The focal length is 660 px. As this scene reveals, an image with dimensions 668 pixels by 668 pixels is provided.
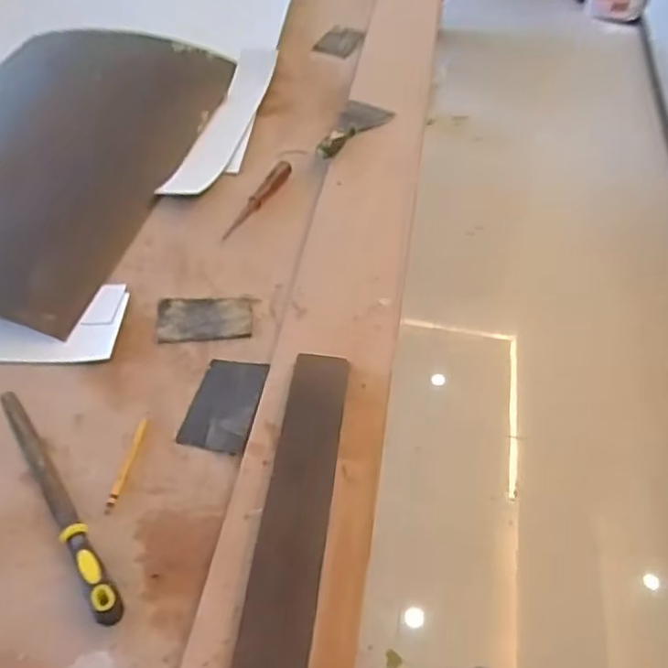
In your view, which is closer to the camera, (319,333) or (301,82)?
(319,333)

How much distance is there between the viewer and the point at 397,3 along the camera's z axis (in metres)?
1.502

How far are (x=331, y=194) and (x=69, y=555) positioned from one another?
2.075 ft

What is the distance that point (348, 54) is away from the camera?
4.530 feet

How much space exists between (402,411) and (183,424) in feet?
3.803

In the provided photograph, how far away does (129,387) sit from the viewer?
0.767m

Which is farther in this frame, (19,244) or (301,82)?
(301,82)

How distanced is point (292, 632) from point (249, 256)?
1.714 ft

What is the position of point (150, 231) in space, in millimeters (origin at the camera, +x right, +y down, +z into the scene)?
(-265, -147, 951)

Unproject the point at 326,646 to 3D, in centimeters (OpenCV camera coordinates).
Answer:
(-0.7, 26.4, 55.6)

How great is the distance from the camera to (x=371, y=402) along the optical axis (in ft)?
2.471

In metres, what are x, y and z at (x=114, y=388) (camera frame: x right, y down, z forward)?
(-0.254, 0.063, 0.764)

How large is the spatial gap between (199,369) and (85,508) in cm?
20.5

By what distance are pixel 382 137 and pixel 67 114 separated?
539 mm

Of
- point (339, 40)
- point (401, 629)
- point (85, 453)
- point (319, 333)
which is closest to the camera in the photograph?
point (85, 453)

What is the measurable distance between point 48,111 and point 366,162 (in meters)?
0.540

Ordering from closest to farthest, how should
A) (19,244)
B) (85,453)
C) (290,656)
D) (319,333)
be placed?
(290,656) < (85,453) < (319,333) < (19,244)

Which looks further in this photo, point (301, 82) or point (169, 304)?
point (301, 82)

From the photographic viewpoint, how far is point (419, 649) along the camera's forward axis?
5.300 feet

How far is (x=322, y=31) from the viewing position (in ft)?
4.706

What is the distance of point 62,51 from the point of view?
1162 millimetres

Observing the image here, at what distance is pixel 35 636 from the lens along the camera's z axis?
0.572 meters

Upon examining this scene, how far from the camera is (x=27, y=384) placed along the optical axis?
0.754 metres
